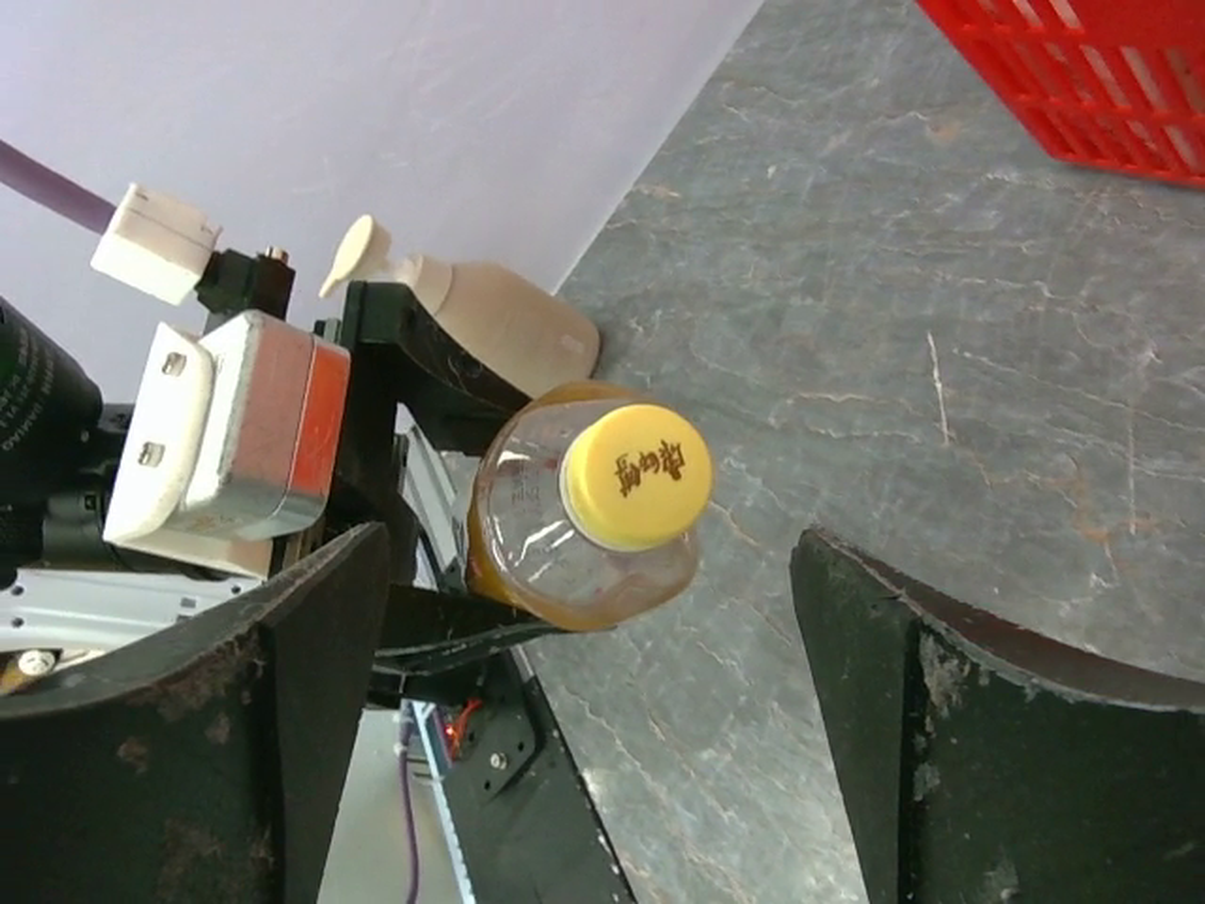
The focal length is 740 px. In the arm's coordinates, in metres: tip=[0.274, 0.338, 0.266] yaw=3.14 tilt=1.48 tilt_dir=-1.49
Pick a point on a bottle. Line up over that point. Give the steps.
Bottle: pixel (592, 488)
Going straight down, the gripper lands at: (599, 546)
Gap right in the image ≈ 0.004 m
Gap up in the image ≈ 0.009 m
Image right, in the arm's axes = (cos(yaw), sin(yaw)) = (cos(3.14), sin(3.14)) = (-1.000, 0.002)
Image up, in the arm's axes = (-sin(yaw), cos(yaw)) = (-0.002, -1.000)
Move = gap right × image right + gap up × image up = 0.004 × (-1.000, 0.002) + 0.009 × (-0.002, -1.000) = (-0.004, -0.009) m
Goal = tip + move = (0.274, 0.338) + (-0.004, -0.009) = (0.270, 0.329) m
Length of the move = √((-0.004)² + (-0.009)²) = 0.010 m
Lined up already (within 0.02 m)? 0.010 < 0.02, so yes
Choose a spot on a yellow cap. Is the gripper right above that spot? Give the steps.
Yellow cap: pixel (637, 466)
Going straight down, the gripper lands at: (599, 546)
Gap right in the image ≈ 0.011 m
Gap up in the image ≈ 0.014 m
Image right, in the arm's axes = (cos(yaw), sin(yaw)) = (cos(3.14), sin(3.14)) = (-1.000, 0.002)
Image up, in the arm's axes = (-sin(yaw), cos(yaw)) = (-0.002, -1.000)
Move = gap right × image right + gap up × image up = 0.011 × (-1.000, 0.002) + 0.014 × (-0.002, -1.000) = (-0.011, -0.014) m
Goal = tip + move = (0.274, 0.338) + (-0.011, -0.014) = (0.263, 0.324) m
Length of the move = √((-0.011)² + (-0.014)²) = 0.018 m
Lined up (within 0.02 m)? 0.018 < 0.02, so yes
